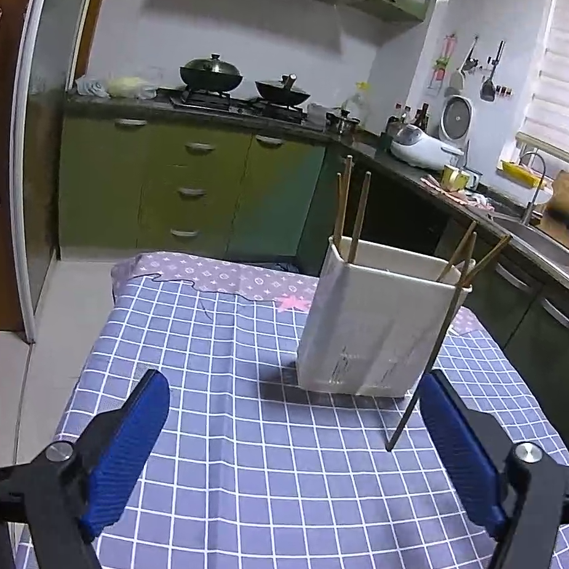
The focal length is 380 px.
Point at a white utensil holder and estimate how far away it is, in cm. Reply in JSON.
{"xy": [376, 315], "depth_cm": 34.7}
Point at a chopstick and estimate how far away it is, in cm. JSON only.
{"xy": [352, 254], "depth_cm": 34.4}
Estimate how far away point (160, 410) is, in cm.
11.0
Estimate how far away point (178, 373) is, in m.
0.371
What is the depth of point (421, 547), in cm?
25.3
